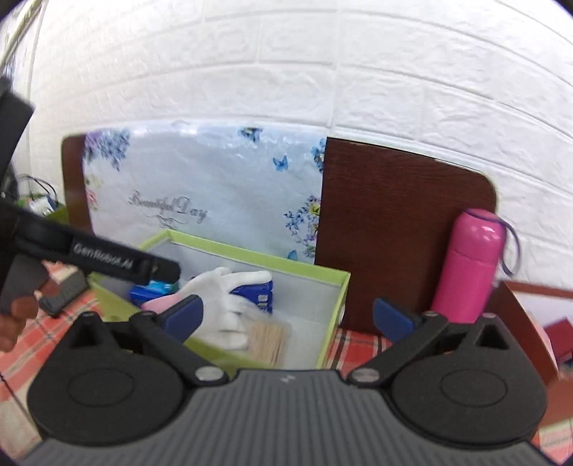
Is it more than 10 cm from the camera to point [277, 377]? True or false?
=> false
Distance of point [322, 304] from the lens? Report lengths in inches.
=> Somewhere near 13 in.
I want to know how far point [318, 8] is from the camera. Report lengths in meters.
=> Looks like 0.24 m.
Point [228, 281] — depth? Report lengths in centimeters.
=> It's about 31 cm away.
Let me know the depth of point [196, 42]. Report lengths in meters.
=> About 0.29 m.
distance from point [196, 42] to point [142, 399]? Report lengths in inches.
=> Straight line: 16 in.
